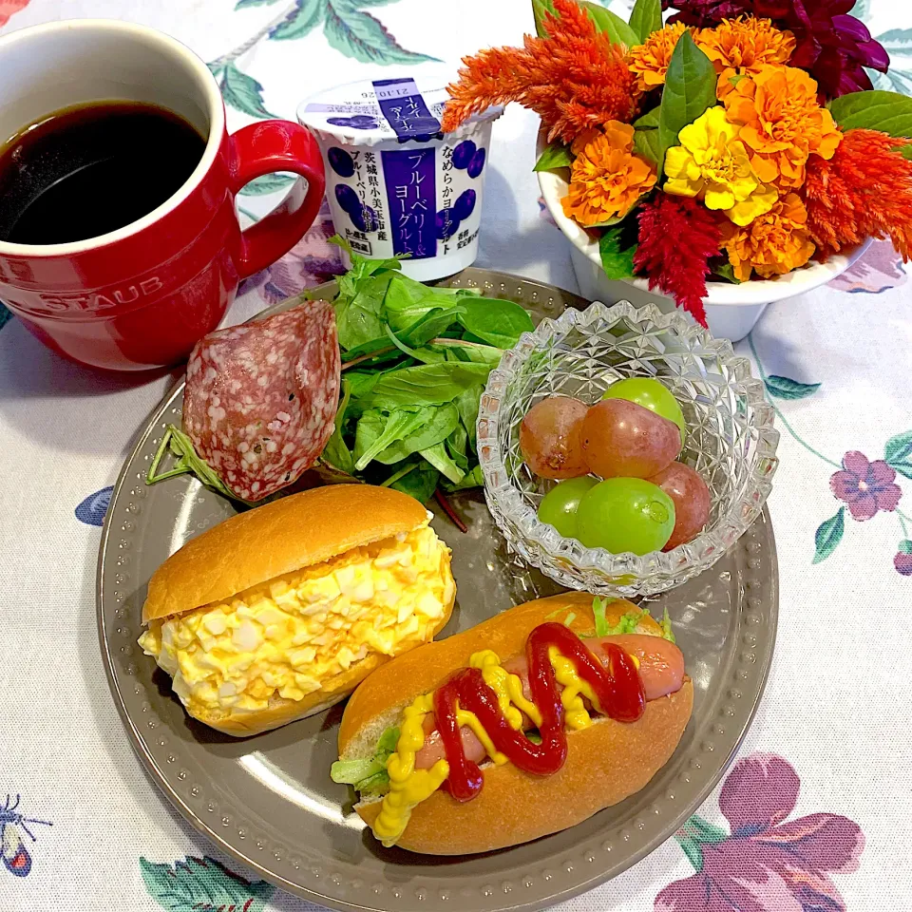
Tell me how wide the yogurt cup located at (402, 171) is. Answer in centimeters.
7.0 centimeters
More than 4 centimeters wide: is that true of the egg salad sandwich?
Yes
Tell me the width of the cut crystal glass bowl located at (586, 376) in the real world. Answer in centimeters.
9.8 centimeters
